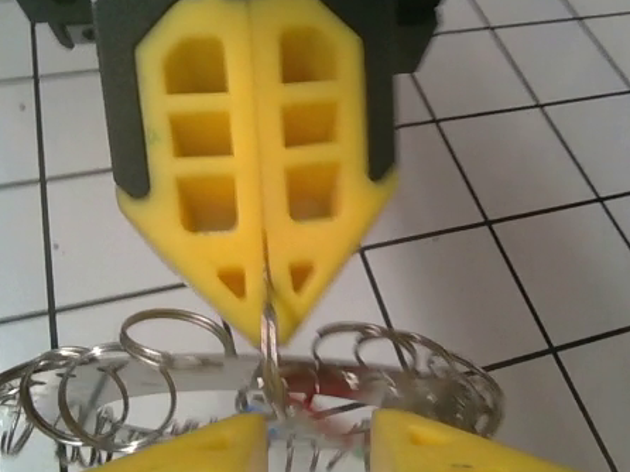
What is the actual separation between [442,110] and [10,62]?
1.134ft

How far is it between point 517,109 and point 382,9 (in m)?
0.41

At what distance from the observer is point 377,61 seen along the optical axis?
0.10 metres

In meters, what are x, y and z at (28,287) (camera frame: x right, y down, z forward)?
(-0.176, 0.032, 0.338)

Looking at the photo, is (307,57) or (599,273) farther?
(599,273)

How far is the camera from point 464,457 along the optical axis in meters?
0.07

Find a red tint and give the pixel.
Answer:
(341, 383)

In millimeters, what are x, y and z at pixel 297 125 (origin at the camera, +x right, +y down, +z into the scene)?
(-3, -20, 100)

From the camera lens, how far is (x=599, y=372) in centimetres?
35.8

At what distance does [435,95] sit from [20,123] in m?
0.33

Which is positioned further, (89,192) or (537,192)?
(537,192)

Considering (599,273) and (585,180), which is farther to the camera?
(585,180)

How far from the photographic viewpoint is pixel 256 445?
0.08 metres

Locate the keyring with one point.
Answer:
(153, 365)

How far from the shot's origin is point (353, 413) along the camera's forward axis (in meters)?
0.32

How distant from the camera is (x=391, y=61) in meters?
0.10

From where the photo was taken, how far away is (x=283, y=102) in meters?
0.10

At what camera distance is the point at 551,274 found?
0.39 m

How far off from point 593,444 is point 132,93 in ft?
1.13
